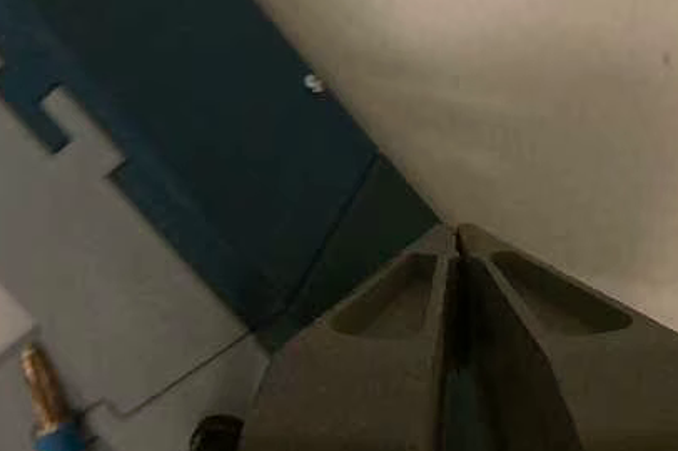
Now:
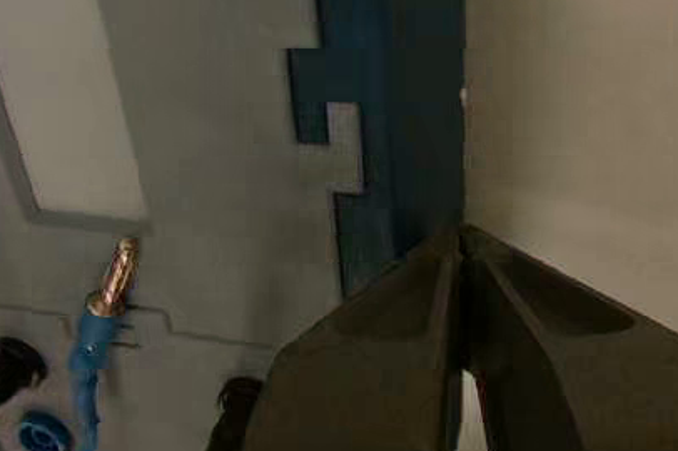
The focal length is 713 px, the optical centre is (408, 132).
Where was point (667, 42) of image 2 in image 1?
hidden
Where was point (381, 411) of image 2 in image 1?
on the gripper
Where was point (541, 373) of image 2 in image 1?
on the gripper
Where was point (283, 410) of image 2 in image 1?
on the gripper
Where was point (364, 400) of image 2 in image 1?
on the gripper
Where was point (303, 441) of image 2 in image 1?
on the gripper
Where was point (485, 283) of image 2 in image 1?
on the gripper
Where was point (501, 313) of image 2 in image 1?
on the gripper
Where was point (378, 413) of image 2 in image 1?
on the gripper
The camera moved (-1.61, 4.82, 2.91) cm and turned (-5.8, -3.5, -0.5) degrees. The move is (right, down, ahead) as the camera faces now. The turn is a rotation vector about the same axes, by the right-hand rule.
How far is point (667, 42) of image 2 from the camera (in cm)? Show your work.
In image 1: hidden, so can't triangulate
Depth by eye ~ 14.2 cm
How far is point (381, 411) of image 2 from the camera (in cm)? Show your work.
In image 1: it moves with the camera, so can't triangulate
Depth by eye ~ 7.2 cm
